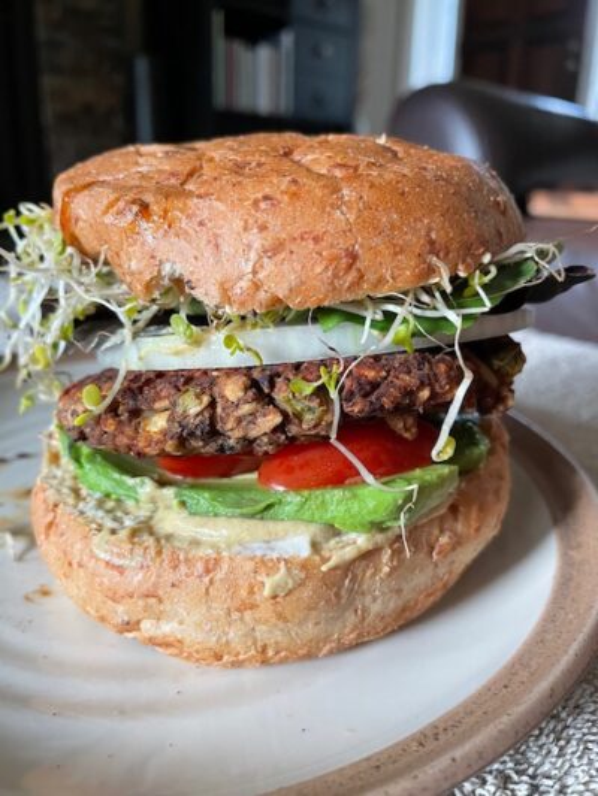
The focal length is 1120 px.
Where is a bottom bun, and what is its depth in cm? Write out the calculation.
Pixel: (235, 583)
Edge pixels: (74, 601), (491, 538)
Apparent size = sqrt((491 - 74)**2 + (601 - 538)**2) = 422 px
Actual size ~ 9.6 cm
Distance = focal length * actual size / apparent size = 1120 * 9.6 / 422 = 25.5 cm
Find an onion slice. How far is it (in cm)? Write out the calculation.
Pixel: (286, 344)
Edge pixels: (97, 356), (531, 320)
Apparent size = sqrt((531 - 97)**2 + (356 - 320)**2) = 435 px
Actual size ~ 9.7 cm
Distance = focal length * actual size / apparent size = 1120 * 9.7 / 435 = 25.0 cm
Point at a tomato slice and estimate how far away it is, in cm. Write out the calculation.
Pixel: (338, 465)
Edge pixels: (257, 475), (435, 439)
Apparent size = sqrt((435 - 257)**2 + (475 - 439)**2) = 182 px
Actual size ~ 4.2 cm
Distance = focal length * actual size / apparent size = 1120 * 4.2 / 182 = 25.8 cm
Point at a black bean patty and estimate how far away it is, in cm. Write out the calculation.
Pixel: (283, 405)
Edge pixels: (63, 423), (521, 365)
Apparent size = sqrt((521 - 63)**2 + (423 - 365)**2) = 462 px
Actual size ~ 10.4 cm
Distance = focal length * actual size / apparent size = 1120 * 10.4 / 462 = 25.2 cm
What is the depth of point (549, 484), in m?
0.327
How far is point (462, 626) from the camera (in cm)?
26.7
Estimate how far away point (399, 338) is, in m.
0.244
